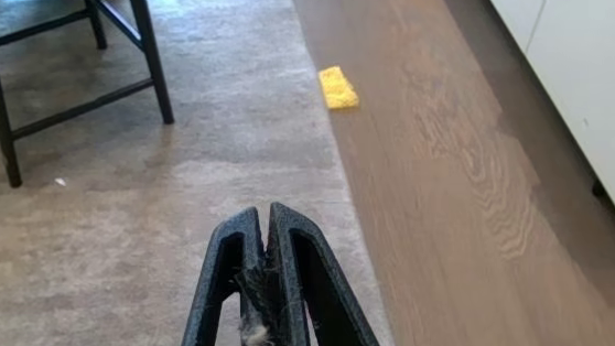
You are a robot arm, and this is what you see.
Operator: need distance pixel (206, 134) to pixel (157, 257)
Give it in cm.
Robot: That's roughly 38.3cm.
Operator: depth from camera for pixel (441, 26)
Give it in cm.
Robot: 209.0cm from the camera.
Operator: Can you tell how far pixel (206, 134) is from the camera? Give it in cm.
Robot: About 170.6cm.
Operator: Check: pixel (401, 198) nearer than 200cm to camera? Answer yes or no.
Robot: Yes.
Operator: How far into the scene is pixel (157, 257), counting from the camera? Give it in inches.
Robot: Around 56.4in.
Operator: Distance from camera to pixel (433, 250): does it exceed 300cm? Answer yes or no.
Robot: No.
